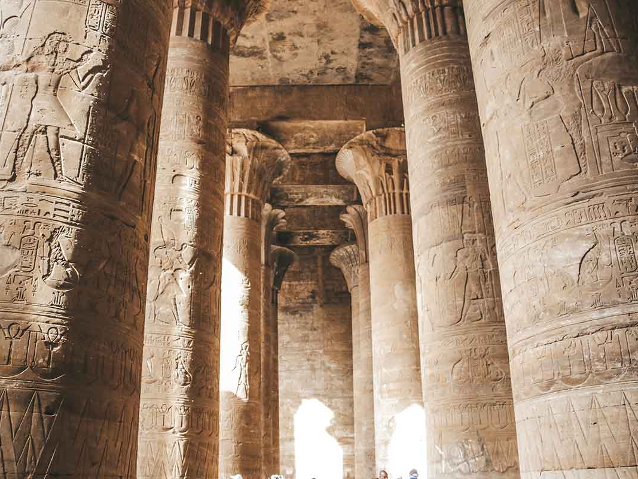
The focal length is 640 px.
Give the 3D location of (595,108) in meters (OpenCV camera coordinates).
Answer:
(1.43, -0.68, 3.35)

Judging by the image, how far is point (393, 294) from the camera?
11.6 metres

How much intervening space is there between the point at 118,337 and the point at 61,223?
2.04 feet

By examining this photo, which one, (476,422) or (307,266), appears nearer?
(476,422)

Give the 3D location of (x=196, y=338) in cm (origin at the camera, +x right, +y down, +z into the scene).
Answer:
(-124, 100, 648)

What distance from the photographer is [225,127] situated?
7.79 metres

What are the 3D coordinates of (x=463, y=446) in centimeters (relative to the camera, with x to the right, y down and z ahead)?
(129, 185, 577)

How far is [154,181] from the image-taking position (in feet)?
12.6

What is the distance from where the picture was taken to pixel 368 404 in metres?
18.1

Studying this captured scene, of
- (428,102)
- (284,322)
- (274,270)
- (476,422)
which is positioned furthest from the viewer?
(284,322)

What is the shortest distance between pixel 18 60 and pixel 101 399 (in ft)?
5.77

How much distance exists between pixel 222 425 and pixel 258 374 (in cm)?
122

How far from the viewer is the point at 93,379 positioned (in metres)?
2.92

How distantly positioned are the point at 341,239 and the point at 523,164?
16.9m

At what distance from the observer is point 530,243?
343 cm

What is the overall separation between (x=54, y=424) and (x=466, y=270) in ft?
14.6

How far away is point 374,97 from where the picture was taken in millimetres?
14027

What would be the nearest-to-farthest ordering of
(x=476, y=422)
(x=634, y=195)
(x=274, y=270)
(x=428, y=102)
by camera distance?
1. (x=634, y=195)
2. (x=476, y=422)
3. (x=428, y=102)
4. (x=274, y=270)

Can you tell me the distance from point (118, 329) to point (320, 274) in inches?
799

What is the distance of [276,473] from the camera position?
17906mm

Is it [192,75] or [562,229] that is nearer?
[562,229]

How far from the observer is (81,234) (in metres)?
3.04

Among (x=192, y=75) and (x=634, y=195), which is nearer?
(x=634, y=195)
